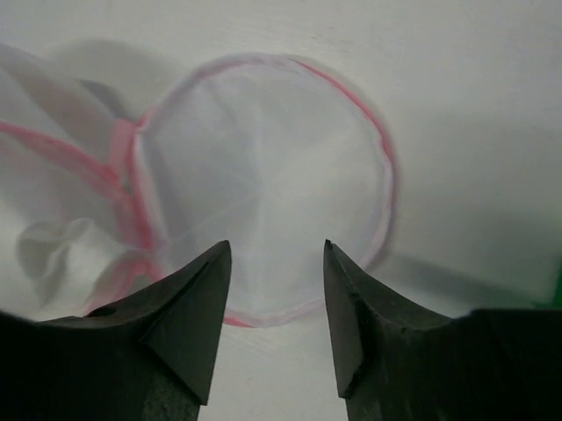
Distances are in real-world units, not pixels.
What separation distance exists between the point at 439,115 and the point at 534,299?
119mm

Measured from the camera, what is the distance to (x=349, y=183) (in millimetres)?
219

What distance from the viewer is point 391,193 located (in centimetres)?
21.3

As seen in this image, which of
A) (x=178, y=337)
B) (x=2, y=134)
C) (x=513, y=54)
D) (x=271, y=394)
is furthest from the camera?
(x=271, y=394)

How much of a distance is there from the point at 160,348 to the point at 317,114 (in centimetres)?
18.1

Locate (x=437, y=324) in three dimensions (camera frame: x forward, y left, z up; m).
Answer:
(0.064, -0.028, -0.022)

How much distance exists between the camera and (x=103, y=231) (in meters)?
0.186

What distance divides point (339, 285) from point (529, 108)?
169 mm

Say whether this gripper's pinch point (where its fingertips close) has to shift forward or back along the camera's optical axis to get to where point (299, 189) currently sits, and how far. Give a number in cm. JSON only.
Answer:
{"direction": "forward", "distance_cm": 7.9}

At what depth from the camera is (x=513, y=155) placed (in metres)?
0.194

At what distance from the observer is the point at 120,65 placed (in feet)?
0.860

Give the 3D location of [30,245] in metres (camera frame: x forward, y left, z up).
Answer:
(0.159, 0.120, -0.017)

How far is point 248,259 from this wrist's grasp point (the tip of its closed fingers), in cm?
9.8

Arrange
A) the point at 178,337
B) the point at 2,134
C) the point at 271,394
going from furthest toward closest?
the point at 271,394 → the point at 2,134 → the point at 178,337

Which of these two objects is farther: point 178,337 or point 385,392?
point 178,337

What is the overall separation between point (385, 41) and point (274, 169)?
0.105 m

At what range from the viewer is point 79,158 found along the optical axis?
0.634 feet

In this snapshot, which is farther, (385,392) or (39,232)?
(39,232)

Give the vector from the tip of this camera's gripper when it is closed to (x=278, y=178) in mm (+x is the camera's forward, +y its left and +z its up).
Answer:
(82, 1, 39)

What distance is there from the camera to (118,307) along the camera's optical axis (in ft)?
0.261

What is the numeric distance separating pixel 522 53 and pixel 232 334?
0.834 ft

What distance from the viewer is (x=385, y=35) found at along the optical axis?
0.208 m

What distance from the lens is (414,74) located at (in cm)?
20.5

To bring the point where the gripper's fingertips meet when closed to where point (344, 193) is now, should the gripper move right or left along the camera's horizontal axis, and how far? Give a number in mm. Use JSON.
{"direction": "right", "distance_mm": 42}

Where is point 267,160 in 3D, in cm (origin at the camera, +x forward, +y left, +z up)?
(23.2, 1.4, 3.3)

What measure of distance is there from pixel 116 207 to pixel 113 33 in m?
0.145

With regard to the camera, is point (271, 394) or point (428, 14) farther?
point (271, 394)
